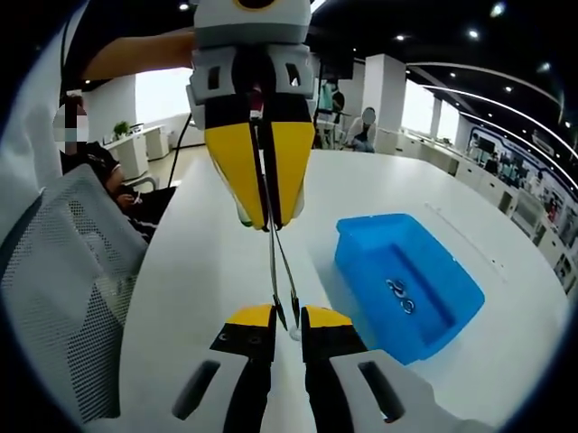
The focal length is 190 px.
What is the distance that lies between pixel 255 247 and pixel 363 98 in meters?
4.73

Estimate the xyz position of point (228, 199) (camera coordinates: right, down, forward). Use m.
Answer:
(-0.116, -0.039, 0.341)

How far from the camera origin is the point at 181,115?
3267 millimetres

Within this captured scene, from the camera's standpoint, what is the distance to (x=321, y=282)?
19.9 centimetres

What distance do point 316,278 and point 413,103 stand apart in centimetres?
564.6

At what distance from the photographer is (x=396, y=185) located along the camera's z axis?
1.536ft

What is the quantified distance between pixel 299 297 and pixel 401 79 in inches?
192.06

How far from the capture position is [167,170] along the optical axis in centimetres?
261.1

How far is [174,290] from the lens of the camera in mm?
170

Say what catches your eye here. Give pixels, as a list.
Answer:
- tweezers (274, 271)
- mesh chair (63, 271)

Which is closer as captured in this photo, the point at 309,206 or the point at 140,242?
the point at 140,242

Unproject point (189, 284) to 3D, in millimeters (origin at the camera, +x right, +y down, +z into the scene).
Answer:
(-111, 70, 181)

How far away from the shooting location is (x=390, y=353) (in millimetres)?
119

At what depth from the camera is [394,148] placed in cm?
361.8

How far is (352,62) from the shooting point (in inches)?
47.99

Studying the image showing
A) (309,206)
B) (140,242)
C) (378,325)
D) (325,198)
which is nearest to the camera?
(378,325)

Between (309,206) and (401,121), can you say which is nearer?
(309,206)

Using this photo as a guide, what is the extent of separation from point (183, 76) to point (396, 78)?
4627mm
